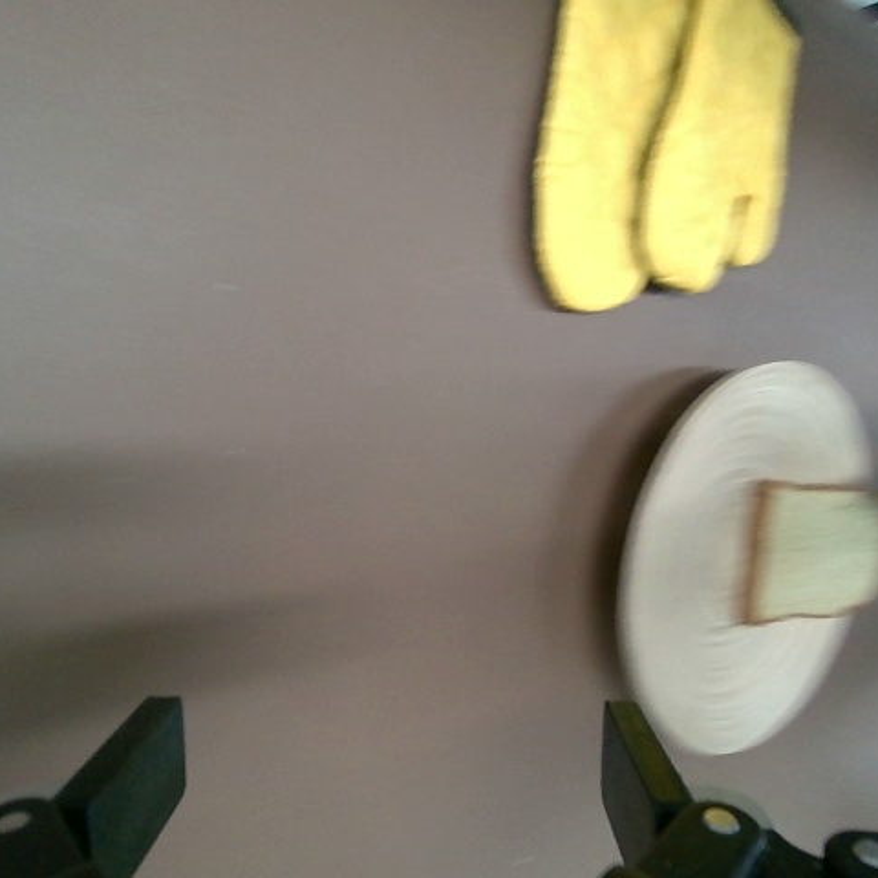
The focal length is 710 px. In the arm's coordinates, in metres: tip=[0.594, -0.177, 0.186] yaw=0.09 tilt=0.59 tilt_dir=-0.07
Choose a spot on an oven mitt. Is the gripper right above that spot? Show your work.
Oven mitt: pixel (615, 46)
Spot straight below the gripper: (184, 526)
Offset right in the image: about 0.259 m
Offset up in the image: about 0.246 m
Image right, in the arm's axes = (cos(yaw), sin(yaw)) = (cos(0.09), sin(0.09)) = (0.996, 0.090)
Image up, in the arm's axes = (-sin(yaw), cos(yaw)) = (-0.090, 0.996)
Move = offset right * image right + offset up * image up = 0.259 * (0.996, 0.090) + 0.246 * (-0.090, 0.996) = (0.236, 0.268) m
Target = tip + move = (0.594, -0.177) + (0.236, 0.268) = (0.830, 0.091) m
Distance to move = sqrt(0.236^2 + 0.268^2) = 0.357 m
Lined up (within 0.02 m)? 0.357 >= 0.02, so no
